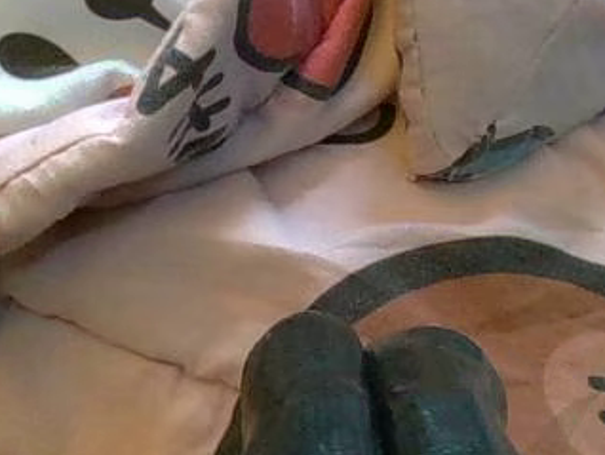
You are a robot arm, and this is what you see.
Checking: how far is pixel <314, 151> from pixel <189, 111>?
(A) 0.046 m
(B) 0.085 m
A
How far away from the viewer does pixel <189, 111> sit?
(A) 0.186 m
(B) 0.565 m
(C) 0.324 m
A
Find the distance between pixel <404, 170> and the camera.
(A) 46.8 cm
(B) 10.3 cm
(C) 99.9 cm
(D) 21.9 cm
D
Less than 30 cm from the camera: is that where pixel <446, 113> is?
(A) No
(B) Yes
B
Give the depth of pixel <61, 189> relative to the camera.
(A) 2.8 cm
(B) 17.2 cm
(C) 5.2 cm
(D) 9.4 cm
B
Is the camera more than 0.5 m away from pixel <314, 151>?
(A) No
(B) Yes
A
